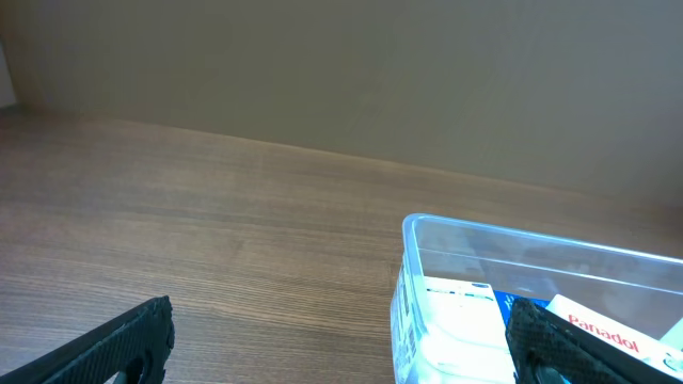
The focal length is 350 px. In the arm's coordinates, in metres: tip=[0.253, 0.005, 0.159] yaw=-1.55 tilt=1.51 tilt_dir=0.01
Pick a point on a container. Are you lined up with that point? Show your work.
Container: at (624, 282)
Where the gripper would land, going straight down: below the picture
Offset right in the picture: about 0.291 m
Offset up in the picture: about 0.178 m
Picture right, in the arm's axes = (cos(yaw), sin(yaw)) = (cos(-1.55), sin(-1.55)) = (0.021, -1.000)
Picture up, in the arm's axes = (-sin(yaw), cos(yaw)) = (1.000, 0.021)
Move = offset right * picture right + offset up * picture up = 0.291 * (0.021, -1.000) + 0.178 * (1.000, 0.021) = (0.184, -0.287) m
Goal = tip + move = (0.253, 0.005) + (0.184, -0.287) = (0.437, -0.282) m
Distance to move = sqrt(0.184^2 + (-0.287)^2) = 0.341 m
Lined up (within 0.02 m)? 0.341 >= 0.02, so no
